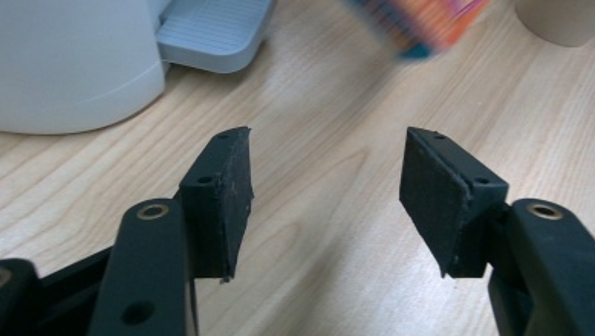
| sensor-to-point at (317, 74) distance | 7 in. |
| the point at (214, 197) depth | 3 in. |
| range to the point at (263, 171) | 6 in. |
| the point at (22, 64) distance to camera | 4 in. |
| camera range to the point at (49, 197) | 5 in. |
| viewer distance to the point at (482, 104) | 7 in. |
